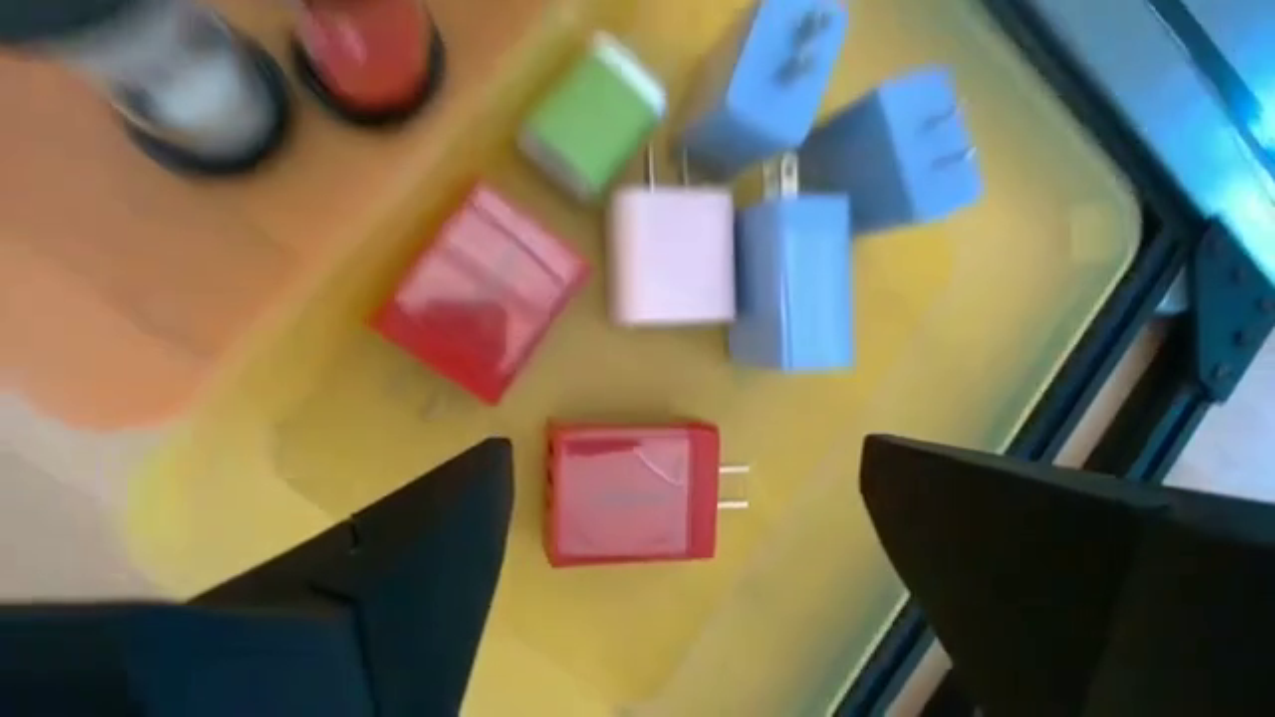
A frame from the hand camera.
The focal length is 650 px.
Suppose the robot wants the yellow tray at <1036, 259> to leave its view as fast as possible. Should it rotate the camera right or left? Left.
If this photo were flipped left to right, which half would the part of the yellow tray at <1036, 259> appear in, right or left? Left.
